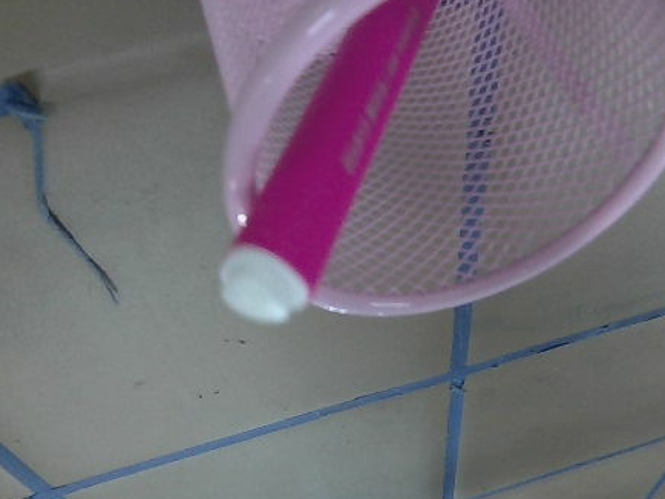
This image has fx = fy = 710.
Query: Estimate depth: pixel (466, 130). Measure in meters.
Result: 0.185
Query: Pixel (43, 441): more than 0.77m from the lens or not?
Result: Nope
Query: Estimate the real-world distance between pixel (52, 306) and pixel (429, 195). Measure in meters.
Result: 0.168
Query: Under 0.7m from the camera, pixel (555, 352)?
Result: Yep
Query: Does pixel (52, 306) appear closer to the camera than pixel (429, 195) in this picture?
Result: Nope
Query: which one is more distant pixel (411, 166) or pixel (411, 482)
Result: pixel (411, 482)
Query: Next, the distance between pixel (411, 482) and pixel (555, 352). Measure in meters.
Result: 0.171
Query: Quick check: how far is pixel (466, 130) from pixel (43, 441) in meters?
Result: 0.271
